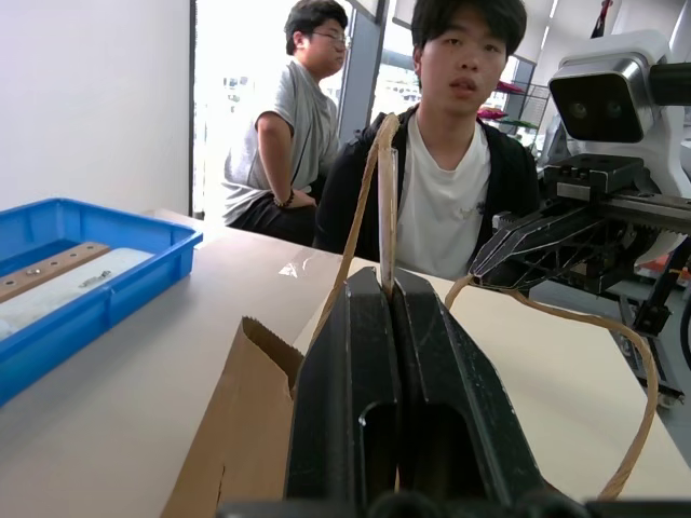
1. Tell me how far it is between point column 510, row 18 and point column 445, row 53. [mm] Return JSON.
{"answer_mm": 122}
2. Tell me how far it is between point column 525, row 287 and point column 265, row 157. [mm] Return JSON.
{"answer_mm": 1208}
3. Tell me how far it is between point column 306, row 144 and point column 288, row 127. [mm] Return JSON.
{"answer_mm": 197}
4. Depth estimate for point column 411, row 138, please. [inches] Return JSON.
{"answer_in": 36.5}
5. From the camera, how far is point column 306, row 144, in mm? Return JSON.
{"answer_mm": 1490}
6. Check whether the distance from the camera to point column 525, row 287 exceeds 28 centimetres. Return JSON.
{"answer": false}
